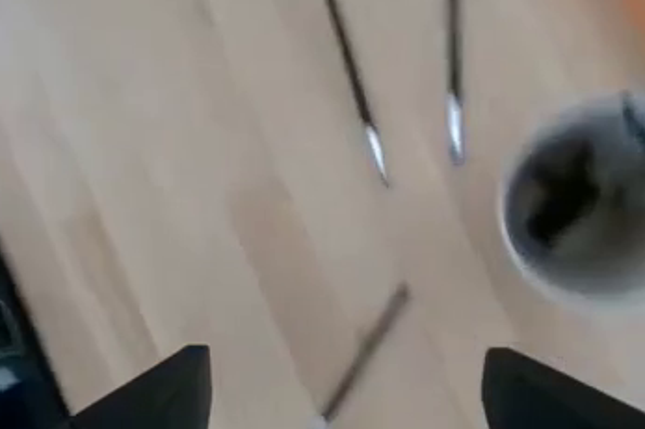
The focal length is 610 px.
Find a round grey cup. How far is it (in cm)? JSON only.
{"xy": [610, 194], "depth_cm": 29.3}
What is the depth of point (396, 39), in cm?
38.4
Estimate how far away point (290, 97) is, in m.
0.405
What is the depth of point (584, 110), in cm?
24.9
